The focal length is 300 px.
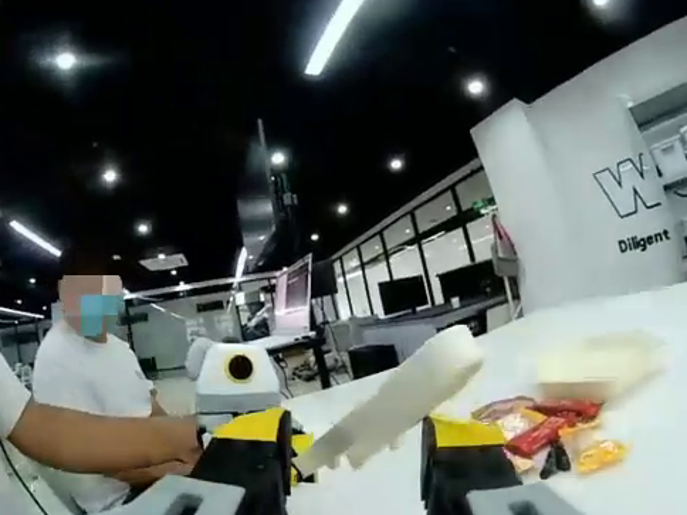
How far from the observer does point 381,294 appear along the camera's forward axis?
120.79 inches

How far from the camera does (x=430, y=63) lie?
220.3 cm

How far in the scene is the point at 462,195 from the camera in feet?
12.475

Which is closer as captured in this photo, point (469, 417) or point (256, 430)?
point (256, 430)

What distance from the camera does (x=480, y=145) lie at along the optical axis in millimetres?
2747

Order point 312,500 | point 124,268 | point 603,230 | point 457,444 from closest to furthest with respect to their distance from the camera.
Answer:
point 457,444 < point 312,500 < point 603,230 < point 124,268

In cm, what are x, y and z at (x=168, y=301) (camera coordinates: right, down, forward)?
(-313.1, 73.5, 463.9)

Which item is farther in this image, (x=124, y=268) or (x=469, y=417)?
(x=124, y=268)

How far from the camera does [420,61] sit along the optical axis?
217.9 centimetres

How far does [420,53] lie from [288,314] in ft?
7.867

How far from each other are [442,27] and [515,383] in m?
2.551

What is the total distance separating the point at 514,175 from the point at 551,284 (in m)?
1.078

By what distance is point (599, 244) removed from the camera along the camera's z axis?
6.304 ft

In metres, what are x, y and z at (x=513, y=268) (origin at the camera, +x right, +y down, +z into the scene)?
(1.586, 0.086, 2.485)

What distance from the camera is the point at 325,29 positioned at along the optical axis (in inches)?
58.72

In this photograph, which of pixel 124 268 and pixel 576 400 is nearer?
pixel 576 400

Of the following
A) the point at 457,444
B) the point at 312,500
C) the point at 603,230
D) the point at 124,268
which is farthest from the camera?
the point at 124,268

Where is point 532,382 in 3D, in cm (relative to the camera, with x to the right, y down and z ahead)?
(29.8, 19.2, 37.1)

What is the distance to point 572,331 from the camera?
564 mm

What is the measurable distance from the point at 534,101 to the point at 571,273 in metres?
1.803

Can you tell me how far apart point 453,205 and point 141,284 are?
17.761ft

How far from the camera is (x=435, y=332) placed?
2225 millimetres

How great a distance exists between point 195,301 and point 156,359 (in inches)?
49.13
